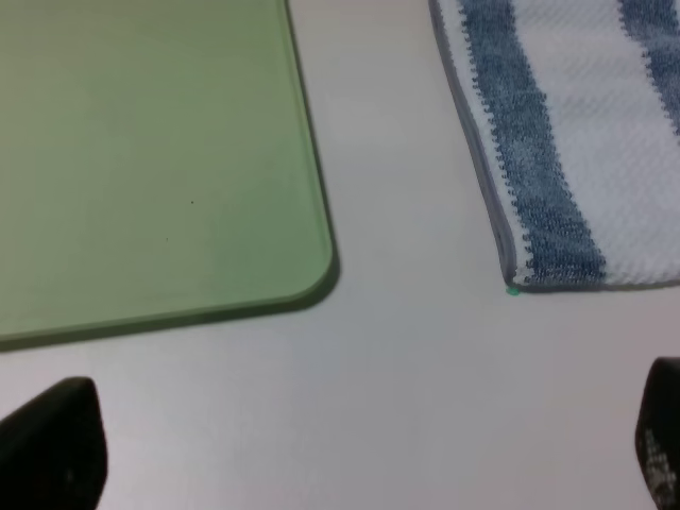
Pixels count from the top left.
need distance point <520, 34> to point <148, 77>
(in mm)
289 millimetres
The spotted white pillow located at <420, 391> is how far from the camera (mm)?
Not in view
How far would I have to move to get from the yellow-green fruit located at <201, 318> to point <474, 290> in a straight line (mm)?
Can't see any yellow-green fruit
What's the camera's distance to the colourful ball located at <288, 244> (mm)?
Not in the image
